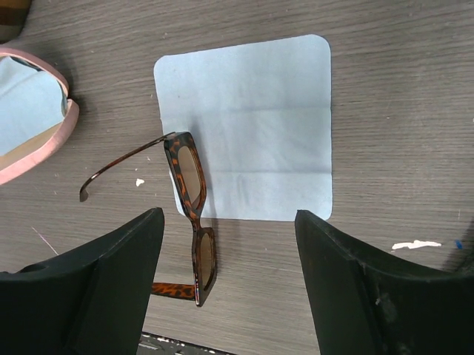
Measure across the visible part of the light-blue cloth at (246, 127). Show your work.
True size: about 13.6 cm
Edges: (241, 45), (252, 219)
Size in the image = sqrt((252 - 241)^2 + (219 - 45)^2) = 174 px
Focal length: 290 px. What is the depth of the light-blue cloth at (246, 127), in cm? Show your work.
Depth = focal length * true size / size in the image = 290 * 13.6 / 174 = 22.7 cm
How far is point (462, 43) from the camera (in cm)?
16.6
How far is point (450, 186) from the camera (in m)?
0.191
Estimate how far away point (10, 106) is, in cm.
27.8
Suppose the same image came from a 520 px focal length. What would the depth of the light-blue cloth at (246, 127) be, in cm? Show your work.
Depth = focal length * true size / size in the image = 520 * 13.6 / 174 = 40.6 cm
